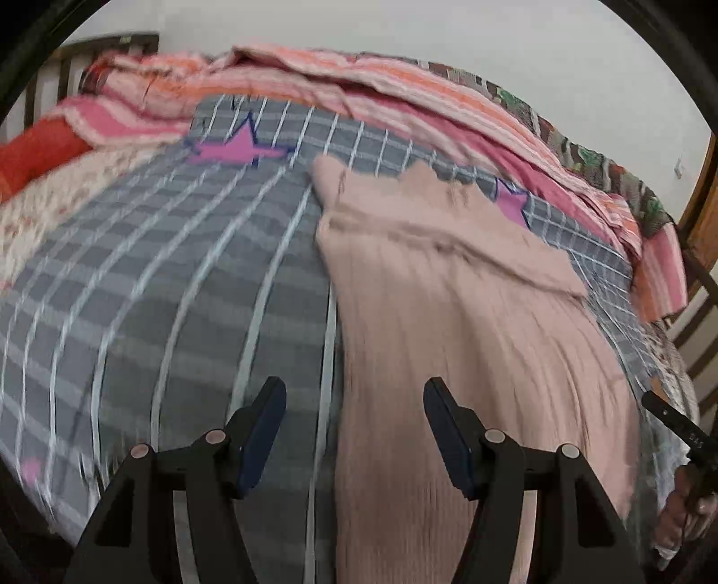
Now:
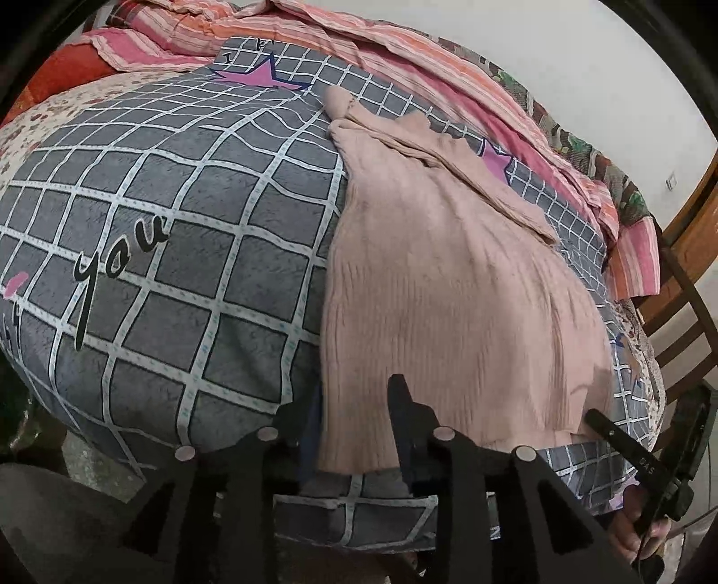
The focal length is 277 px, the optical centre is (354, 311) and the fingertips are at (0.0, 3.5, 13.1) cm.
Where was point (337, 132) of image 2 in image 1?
[327, 242]
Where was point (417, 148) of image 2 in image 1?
[426, 230]
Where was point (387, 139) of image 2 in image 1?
[390, 229]
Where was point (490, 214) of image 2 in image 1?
[512, 302]
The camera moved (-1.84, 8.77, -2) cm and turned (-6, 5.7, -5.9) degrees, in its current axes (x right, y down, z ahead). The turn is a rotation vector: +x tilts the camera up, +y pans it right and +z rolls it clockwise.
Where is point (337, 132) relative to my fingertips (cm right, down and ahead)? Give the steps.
In image 1: (327, 242)
Lens distortion: too large to triangulate
Depth ≈ 21.6 cm
Right of the camera ≈ -1.6 cm
Down from the camera ≈ -16.5 cm
From the fingertips = (right, down, depth) - fingertips = (-1.6, -16.5, 21.6) - (0.0, 3.5, 13.1) = (-1.6, -20.0, 8.5) cm
Would closing now pinch that exact spot? no
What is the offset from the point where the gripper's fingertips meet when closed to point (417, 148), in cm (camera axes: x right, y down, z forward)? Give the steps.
In image 1: (426, 230)
Lens distortion: too large to triangulate
Depth ≈ 26.8 cm
Right of the camera ≈ 7.1 cm
Down from the camera ≈ -18.4 cm
From the fingertips = (right, down, depth) - fingertips = (7.1, -18.4, 26.8) - (0.0, 3.5, 13.1) = (7.1, -21.9, 13.7) cm
Would closing now pinch that exact spot? no
